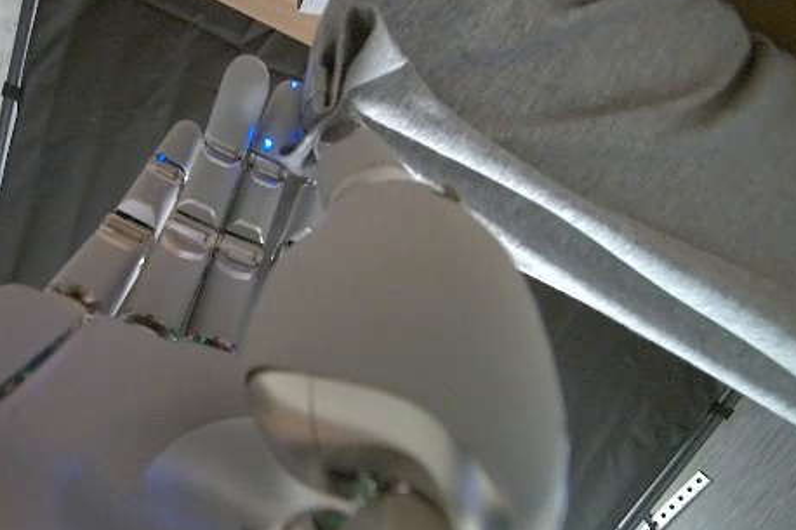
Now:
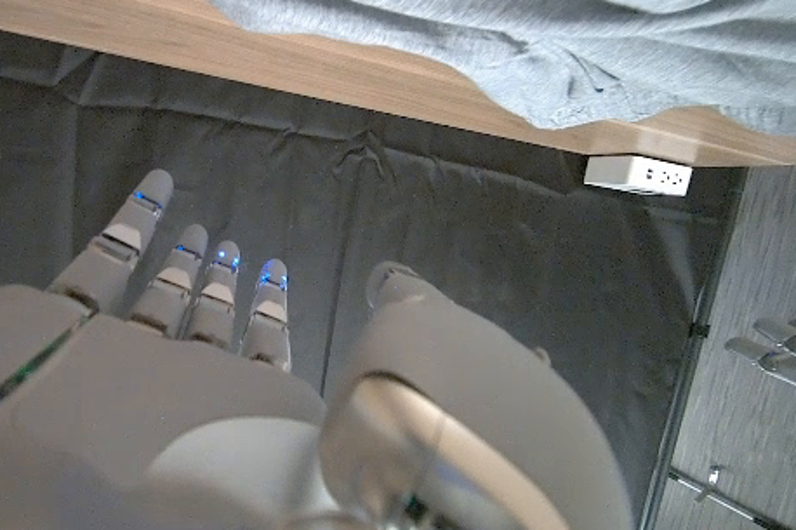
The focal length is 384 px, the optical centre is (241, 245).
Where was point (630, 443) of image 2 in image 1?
[612, 478]
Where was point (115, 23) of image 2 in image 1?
[297, 19]
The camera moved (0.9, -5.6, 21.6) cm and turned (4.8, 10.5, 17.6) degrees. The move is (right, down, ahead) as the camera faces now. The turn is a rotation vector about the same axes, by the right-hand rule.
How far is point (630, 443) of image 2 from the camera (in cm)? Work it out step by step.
Match in image 1: (612, 478)
Lens distortion: small, but non-square pixels can throw off triangulation
Estimated depth ≈ 78.6 cm
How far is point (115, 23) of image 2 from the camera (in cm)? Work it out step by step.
Match in image 1: (297, 19)
Lens distortion: small, but non-square pixels can throw off triangulation
Estimated depth ≈ 37.1 cm
